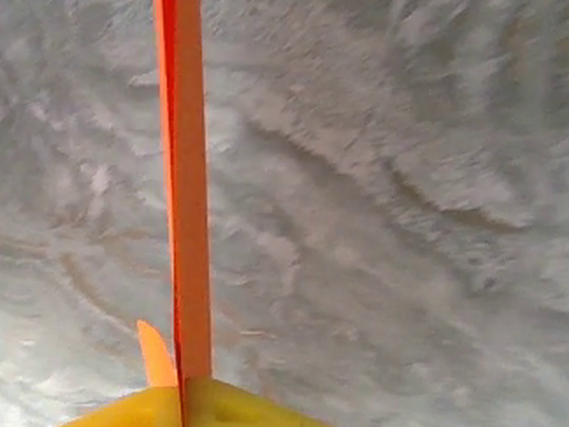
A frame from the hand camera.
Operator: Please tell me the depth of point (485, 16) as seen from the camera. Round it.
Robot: 19 cm
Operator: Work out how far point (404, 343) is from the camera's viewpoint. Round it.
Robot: 20 cm
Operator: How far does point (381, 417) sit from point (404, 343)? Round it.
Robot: 2 cm
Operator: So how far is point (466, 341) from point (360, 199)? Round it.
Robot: 5 cm
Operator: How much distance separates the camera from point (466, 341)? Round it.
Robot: 20 cm
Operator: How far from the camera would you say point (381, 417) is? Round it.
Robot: 20 cm
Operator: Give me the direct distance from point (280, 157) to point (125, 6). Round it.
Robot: 7 cm
